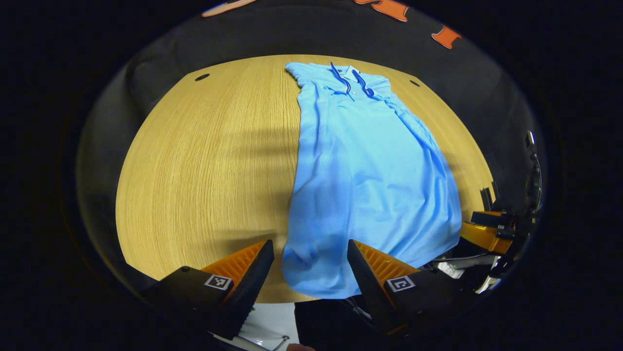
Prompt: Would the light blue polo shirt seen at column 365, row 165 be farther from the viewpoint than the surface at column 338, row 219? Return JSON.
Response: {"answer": true}

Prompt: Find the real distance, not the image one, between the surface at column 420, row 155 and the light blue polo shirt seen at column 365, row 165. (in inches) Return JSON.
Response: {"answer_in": 5.5}

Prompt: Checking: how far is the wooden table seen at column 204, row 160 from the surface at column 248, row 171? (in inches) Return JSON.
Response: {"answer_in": 3.4}

